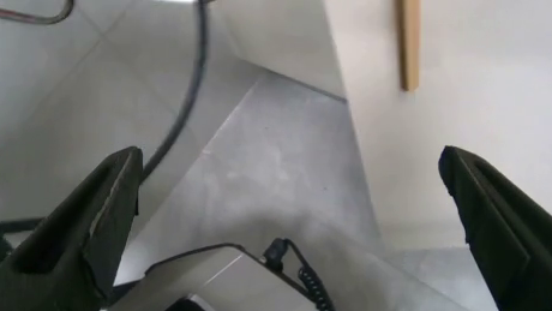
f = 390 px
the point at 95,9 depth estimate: 602 millimeters
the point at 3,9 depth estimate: 515 millimeters
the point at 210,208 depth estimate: 947 millimeters
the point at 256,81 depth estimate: 979 millimeters
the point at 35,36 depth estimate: 558 millimeters
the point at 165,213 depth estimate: 996 millimeters
